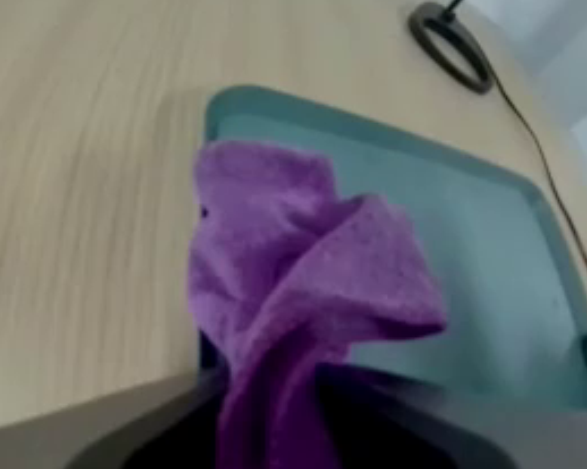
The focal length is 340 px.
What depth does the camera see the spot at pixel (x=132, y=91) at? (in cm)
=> 14.2
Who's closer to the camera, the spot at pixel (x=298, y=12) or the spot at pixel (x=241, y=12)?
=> spot at pixel (x=241, y=12)
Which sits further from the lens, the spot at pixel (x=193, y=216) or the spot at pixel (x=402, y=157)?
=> spot at pixel (x=402, y=157)
